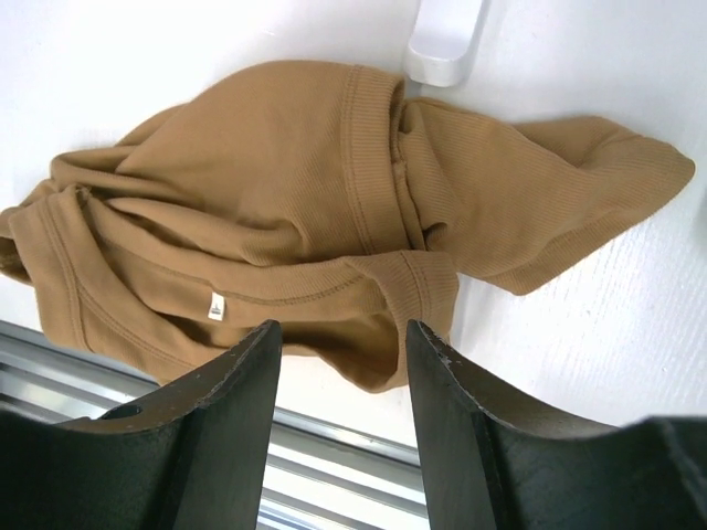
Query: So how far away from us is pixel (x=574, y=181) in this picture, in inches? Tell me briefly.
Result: Pixel (x=574, y=181) appears at a camera distance of 7 in.
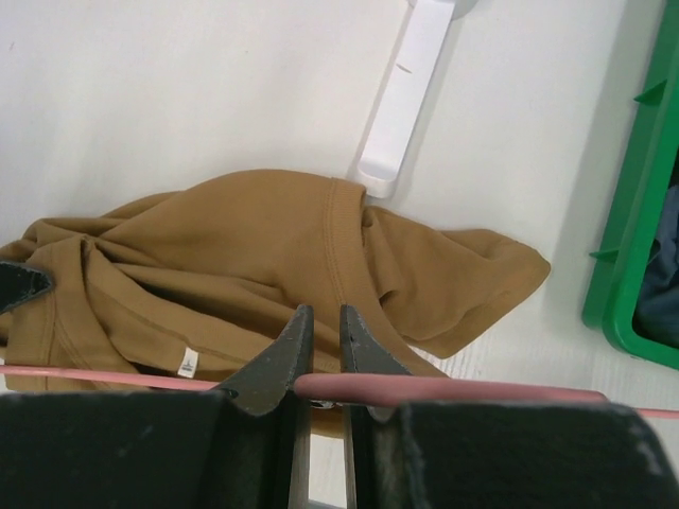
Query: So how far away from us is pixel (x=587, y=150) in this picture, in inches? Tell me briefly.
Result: Pixel (x=587, y=150) appears at a camera distance of 12 in.
